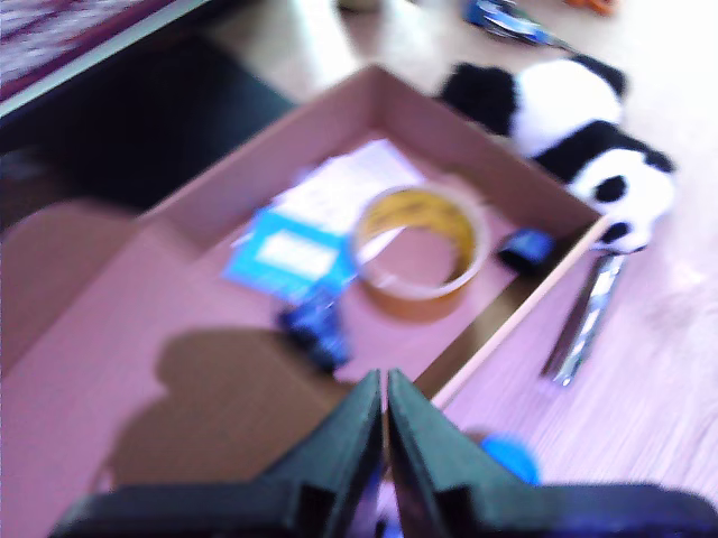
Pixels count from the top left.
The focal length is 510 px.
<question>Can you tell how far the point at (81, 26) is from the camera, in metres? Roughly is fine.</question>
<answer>0.27 metres</answer>
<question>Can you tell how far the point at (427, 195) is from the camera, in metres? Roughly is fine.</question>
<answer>0.34 metres</answer>
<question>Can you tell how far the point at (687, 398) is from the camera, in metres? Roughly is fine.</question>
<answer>0.33 metres</answer>
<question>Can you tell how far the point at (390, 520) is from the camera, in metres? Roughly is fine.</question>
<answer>0.28 metres</answer>
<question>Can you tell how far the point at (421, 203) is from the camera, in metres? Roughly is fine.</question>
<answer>0.35 metres</answer>
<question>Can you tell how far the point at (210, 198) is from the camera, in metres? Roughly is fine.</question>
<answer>0.33 metres</answer>
